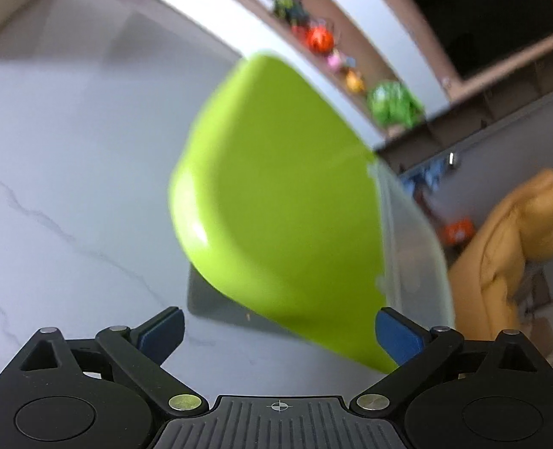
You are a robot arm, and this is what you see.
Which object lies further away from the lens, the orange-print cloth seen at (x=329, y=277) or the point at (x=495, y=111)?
No orange-print cloth visible

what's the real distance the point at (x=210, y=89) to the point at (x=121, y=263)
31.1 centimetres

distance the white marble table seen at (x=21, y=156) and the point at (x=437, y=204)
350.8 centimetres

